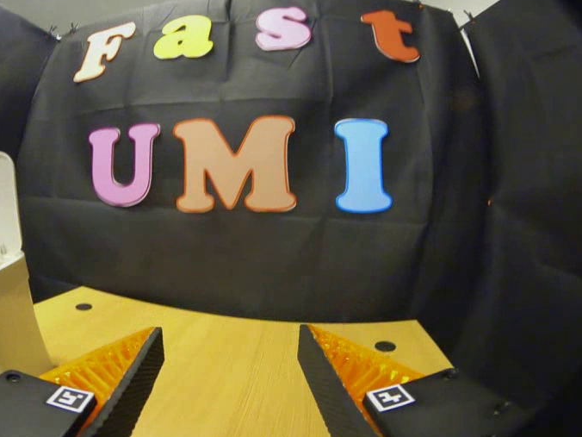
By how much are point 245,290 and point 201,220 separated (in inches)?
10.85

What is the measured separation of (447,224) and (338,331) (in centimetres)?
48.8

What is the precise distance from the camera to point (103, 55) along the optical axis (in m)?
0.780

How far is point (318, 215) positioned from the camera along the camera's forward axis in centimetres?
80.2

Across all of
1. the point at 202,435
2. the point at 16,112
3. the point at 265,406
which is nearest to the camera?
the point at 202,435

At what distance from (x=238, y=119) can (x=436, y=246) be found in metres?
0.743

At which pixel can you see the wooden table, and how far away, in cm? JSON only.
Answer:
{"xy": [232, 407], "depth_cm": 36.4}

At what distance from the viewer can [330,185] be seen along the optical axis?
31.39 inches

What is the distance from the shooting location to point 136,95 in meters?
0.796

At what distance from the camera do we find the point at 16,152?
2.430 ft

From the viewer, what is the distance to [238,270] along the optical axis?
81.4 cm

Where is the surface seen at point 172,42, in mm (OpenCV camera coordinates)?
(-379, -744, 792)

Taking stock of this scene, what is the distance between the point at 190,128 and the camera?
795 millimetres

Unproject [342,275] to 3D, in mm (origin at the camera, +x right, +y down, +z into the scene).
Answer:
(156, 183, 812)

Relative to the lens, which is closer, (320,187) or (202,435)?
(202,435)

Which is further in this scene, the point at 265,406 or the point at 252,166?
the point at 252,166

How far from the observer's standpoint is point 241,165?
79.6cm

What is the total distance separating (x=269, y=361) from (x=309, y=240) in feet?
1.292
